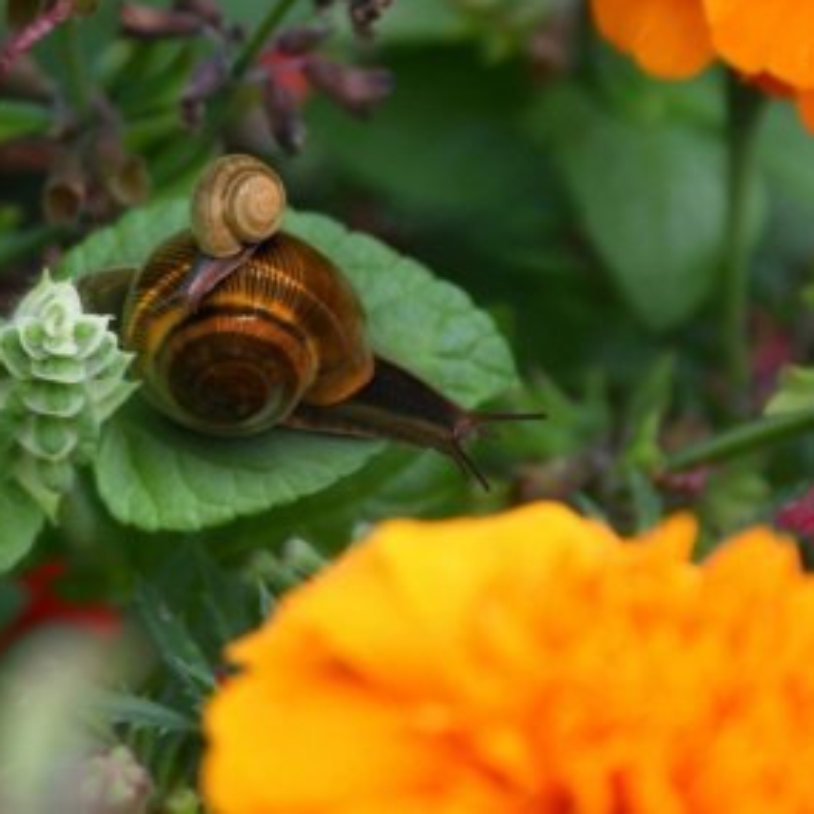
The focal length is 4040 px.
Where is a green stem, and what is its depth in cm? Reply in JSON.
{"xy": [738, 229], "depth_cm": 55.7}
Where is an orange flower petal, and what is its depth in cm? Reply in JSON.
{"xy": [652, 9], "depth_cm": 50.2}
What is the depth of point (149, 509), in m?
0.455
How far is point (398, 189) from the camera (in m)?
0.598
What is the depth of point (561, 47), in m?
0.596
